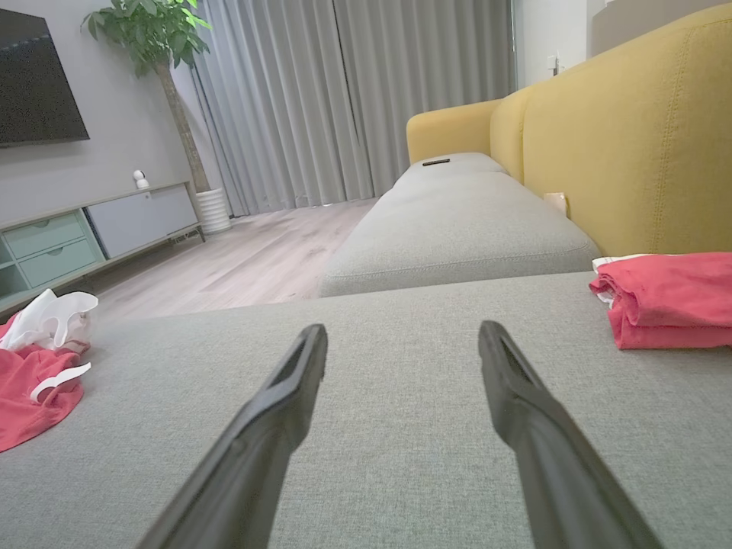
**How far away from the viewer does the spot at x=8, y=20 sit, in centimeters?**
223.2 centimeters

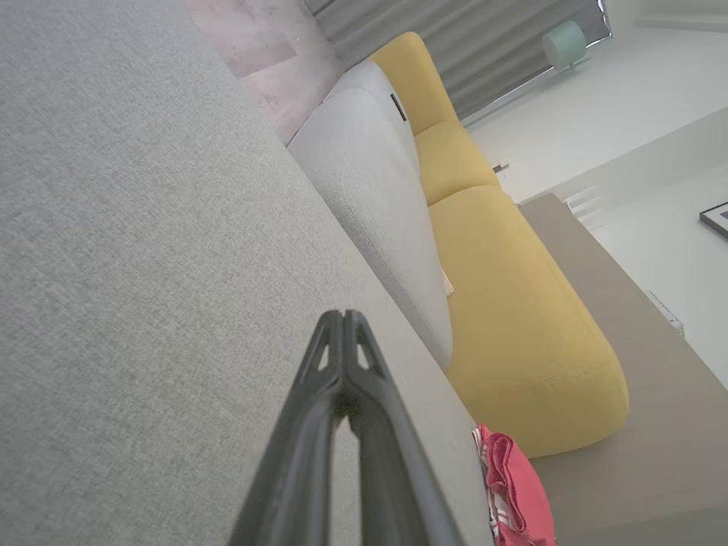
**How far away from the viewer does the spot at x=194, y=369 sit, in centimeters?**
17.5 centimeters

